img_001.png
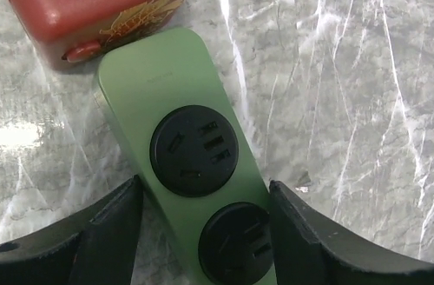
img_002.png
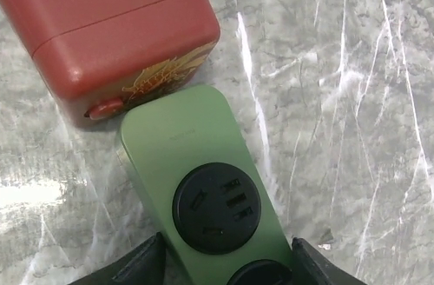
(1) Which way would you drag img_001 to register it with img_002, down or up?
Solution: down
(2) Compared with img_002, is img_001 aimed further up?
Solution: no
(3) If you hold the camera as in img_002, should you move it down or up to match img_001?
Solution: down
